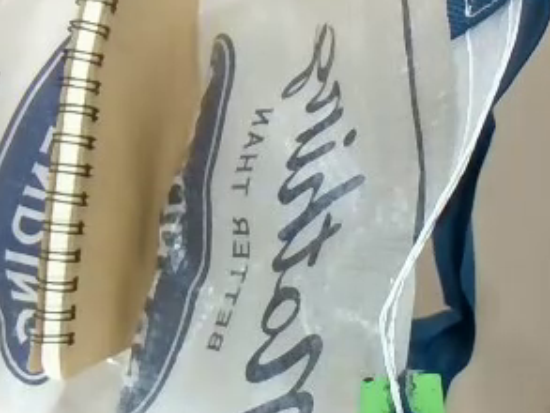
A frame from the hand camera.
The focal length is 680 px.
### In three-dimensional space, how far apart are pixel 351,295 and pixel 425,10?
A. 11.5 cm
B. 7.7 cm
B. 7.7 cm

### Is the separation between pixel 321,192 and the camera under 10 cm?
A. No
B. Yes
A. No

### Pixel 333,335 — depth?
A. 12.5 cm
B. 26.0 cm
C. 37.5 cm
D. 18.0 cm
D. 18.0 cm

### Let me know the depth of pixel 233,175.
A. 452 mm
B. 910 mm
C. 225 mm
C. 225 mm

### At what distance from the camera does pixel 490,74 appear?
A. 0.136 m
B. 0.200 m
A. 0.136 m

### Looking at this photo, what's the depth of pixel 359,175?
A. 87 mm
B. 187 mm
B. 187 mm

